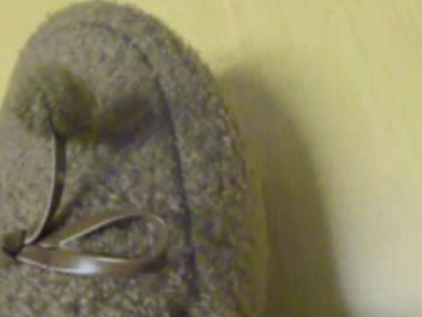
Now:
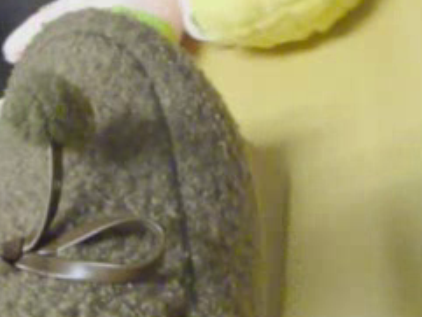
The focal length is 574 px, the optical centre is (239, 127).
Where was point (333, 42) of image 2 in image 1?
out of view
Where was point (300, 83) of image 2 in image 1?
out of view
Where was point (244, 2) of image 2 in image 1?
out of view
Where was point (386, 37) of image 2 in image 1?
out of view
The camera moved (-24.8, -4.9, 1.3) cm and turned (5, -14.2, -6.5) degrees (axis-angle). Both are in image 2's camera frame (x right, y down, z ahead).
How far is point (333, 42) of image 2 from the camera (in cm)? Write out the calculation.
Match in image 1: out of view, so can't triangulate
Depth ≈ 48.1 cm
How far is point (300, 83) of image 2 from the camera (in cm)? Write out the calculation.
Match in image 1: out of view, so can't triangulate
Depth ≈ 47.9 cm
